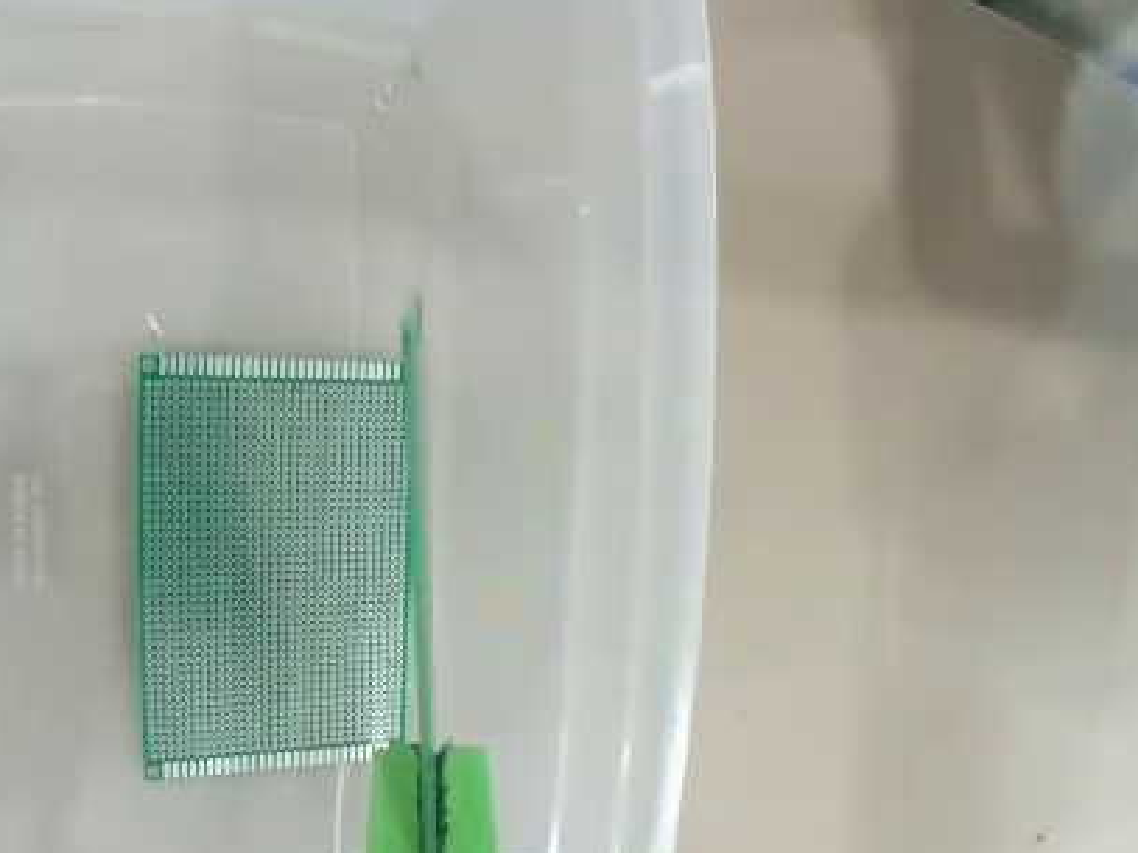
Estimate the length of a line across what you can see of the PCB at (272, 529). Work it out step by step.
Real size ~ 12.0 cm
Edges: (272, 356), (272, 770)
Size in the image = 770 - 356 = 414 px
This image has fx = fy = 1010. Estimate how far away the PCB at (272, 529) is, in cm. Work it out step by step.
Distance from the camera = focal length * real size / size in the image = 1010 * 12.0 / 414 = 29.3 cm
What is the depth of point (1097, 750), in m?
0.47
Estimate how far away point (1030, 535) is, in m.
0.41
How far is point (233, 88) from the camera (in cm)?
26.1
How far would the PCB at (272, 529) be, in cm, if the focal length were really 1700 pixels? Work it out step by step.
Distance from the camera = focal length * real size / size in the image = 1700 * 12.0 / 414 = 49.3 cm
